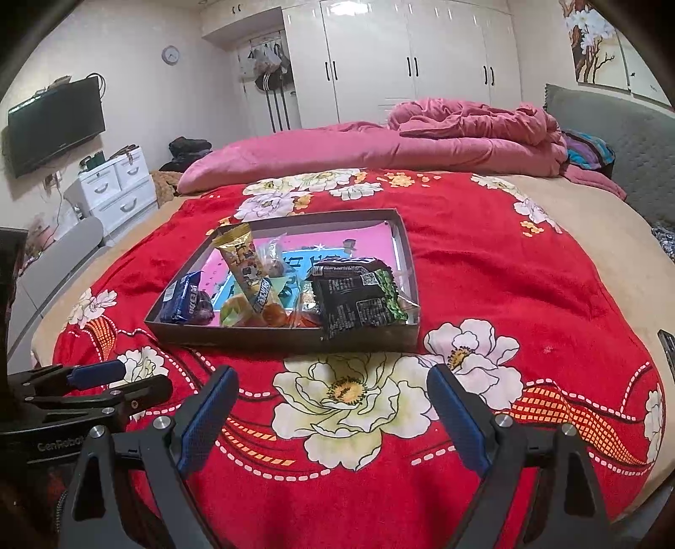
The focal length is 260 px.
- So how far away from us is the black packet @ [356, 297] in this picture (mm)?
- 194 millimeters
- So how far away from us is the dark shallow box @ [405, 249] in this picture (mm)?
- 294 millimeters
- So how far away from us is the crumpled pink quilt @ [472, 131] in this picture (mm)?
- 627 millimeters
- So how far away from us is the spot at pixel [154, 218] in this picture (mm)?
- 682 millimeters
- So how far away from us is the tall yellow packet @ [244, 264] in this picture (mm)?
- 231 millimeters
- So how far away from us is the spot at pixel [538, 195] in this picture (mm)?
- 484 millimeters
